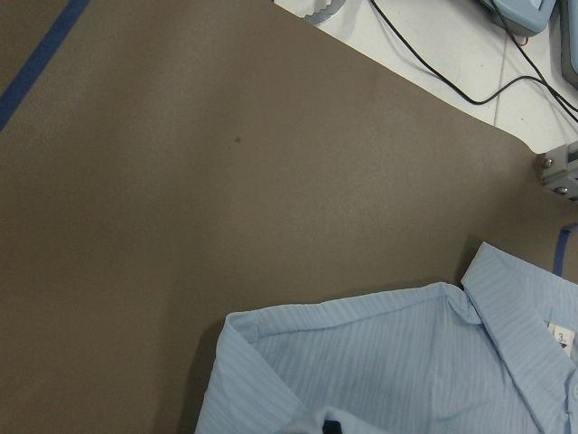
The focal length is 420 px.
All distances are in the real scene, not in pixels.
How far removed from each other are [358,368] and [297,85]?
0.637ft

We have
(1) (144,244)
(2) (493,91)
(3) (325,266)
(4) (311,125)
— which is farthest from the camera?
(2) (493,91)

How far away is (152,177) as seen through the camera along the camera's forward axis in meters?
0.244

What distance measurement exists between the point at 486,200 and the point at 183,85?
0.244 metres

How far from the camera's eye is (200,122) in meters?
0.264

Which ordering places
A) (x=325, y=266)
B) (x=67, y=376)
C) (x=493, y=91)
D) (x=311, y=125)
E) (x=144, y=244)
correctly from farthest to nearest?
1. (x=493, y=91)
2. (x=311, y=125)
3. (x=325, y=266)
4. (x=144, y=244)
5. (x=67, y=376)

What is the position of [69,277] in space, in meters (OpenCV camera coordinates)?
(-0.113, 0.029, 0.215)

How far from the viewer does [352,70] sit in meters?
0.320

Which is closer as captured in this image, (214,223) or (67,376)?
(67,376)

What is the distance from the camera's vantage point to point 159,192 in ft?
0.797

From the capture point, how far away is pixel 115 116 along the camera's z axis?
0.245 meters

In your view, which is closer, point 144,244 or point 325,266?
point 144,244

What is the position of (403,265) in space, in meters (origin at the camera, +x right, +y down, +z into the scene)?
(0.079, 0.032, 0.290)

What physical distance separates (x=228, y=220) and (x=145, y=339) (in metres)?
0.081

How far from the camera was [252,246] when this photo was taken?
0.255 metres

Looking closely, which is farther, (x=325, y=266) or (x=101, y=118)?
(x=325, y=266)

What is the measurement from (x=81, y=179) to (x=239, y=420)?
152 mm

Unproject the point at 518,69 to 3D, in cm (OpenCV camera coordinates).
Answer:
(31.1, -20.4, 56.9)

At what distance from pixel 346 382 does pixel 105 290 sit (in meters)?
0.147

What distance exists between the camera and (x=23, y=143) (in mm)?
223

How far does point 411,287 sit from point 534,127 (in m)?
0.386

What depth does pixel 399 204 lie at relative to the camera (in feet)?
0.994

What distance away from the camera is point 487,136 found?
0.353 m
